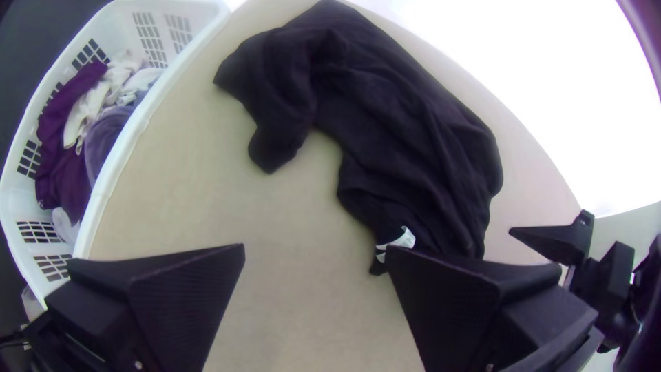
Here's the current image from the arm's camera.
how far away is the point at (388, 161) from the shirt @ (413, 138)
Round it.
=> 0.04 m.
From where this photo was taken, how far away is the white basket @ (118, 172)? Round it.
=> 0.21 m.
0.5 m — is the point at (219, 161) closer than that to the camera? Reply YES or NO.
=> YES.
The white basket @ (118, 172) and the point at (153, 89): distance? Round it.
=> 0.11 m.
